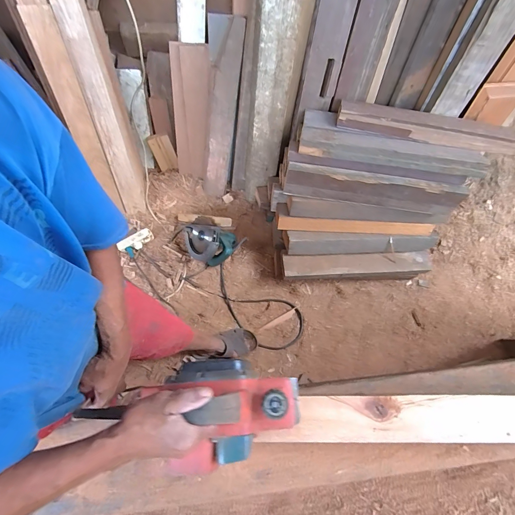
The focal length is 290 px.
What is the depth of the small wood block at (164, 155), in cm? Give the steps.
Endpoints: (155, 134), (171, 170)
Actual size ≈ 20.1 cm
Apparent size = √((171 - 155)² + (170 - 134)²) = 39 px
Depth = focal length · actual size / apparent size = 290 · 20.1 / 39 = 149.5 cm
